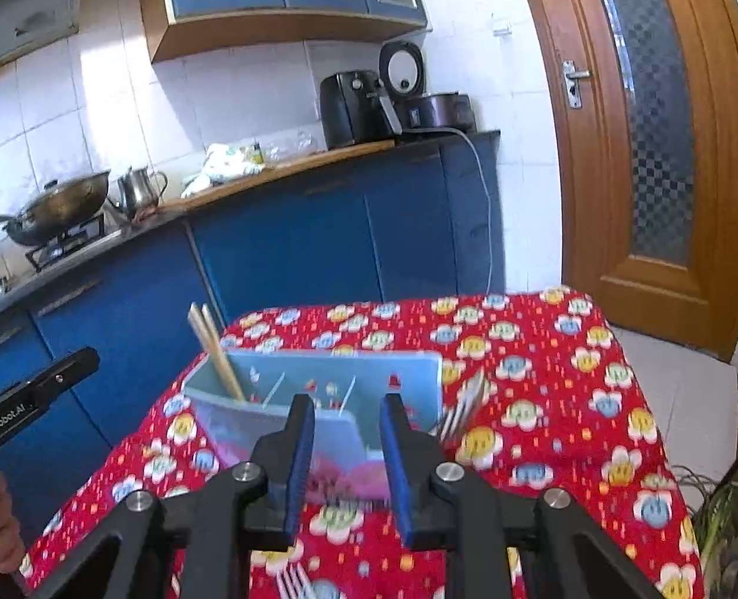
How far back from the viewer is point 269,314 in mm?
588

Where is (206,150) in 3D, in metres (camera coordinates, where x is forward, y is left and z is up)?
(1.078, 0.553, 0.527)

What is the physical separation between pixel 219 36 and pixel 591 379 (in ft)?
4.300

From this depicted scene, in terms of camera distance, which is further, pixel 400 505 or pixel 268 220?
pixel 268 220

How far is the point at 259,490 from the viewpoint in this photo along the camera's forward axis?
0.241 feet

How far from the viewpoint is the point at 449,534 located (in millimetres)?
63

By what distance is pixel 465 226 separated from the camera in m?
1.301

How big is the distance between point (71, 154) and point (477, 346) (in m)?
1.217

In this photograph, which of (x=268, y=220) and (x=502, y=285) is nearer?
(x=268, y=220)

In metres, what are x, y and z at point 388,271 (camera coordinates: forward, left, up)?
(1.077, -0.059, 0.085)

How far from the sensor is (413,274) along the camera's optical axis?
3.793 feet

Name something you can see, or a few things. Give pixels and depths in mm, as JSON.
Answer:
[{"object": "light blue utensil caddy", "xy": [320, 376], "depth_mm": 275}, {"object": "fork", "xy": [464, 405], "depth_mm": 206}]

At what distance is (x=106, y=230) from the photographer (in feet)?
2.425

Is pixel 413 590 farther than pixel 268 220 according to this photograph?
No

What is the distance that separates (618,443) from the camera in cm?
23.9

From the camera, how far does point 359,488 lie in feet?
0.766

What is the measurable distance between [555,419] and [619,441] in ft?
0.222

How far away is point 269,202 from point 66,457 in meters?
0.757
